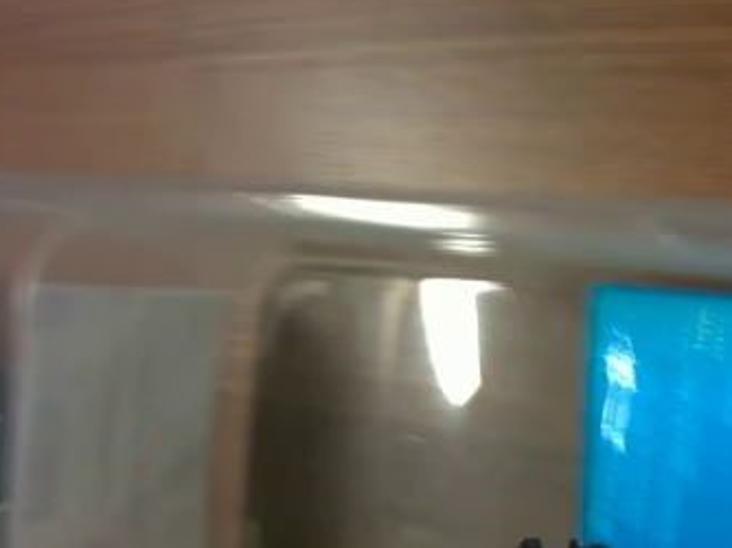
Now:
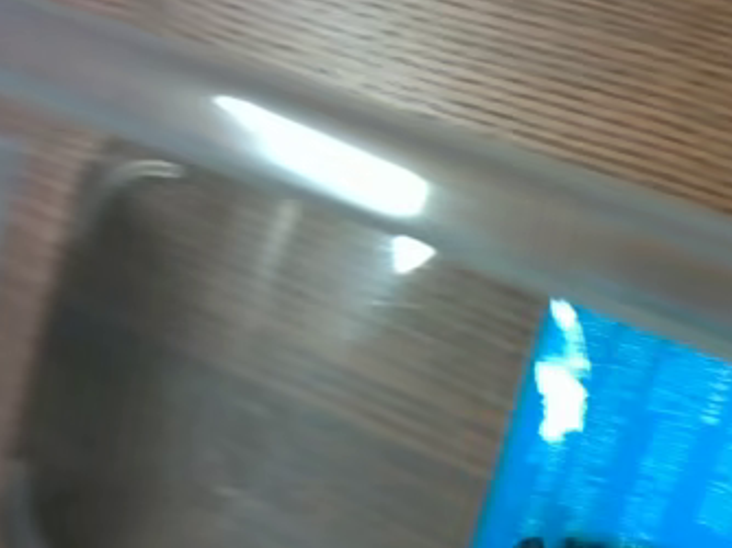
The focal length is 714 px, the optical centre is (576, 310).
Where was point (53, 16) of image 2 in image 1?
[220, 202]
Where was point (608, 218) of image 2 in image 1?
[630, 245]
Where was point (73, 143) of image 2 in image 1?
[249, 285]
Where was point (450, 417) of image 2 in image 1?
[552, 413]
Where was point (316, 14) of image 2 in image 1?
[399, 156]
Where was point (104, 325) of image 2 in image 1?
[294, 408]
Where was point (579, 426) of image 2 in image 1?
[633, 386]
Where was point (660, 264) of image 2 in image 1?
[674, 267]
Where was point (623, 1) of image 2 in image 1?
[605, 95]
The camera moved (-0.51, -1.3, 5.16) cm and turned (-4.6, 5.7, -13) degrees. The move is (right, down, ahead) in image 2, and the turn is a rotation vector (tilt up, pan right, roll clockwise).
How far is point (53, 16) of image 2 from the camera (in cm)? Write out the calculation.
In image 1: (220, 202)
Lens distortion: too large to triangulate
Depth by eye ≈ 15.9 cm
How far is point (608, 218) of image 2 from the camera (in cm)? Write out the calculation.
In image 1: (630, 245)
Lens distortion: small
With the camera's turn undone = (630, 245) rotated by (4.6, -5.7, 13) degrees = (579, 193)
Disparity in x = 579 - 608 = -29 px
Pixels from centre = 579 - 576 = 3 px
Depth = (focal length × move right - pixels from centre × move ahead) / disparity = (714 × (-0.51) - 3 × 5.16) / (-29) = (-364.14 - 15.48) / (-29) = -379.62 / (-29) = 13.1 cm
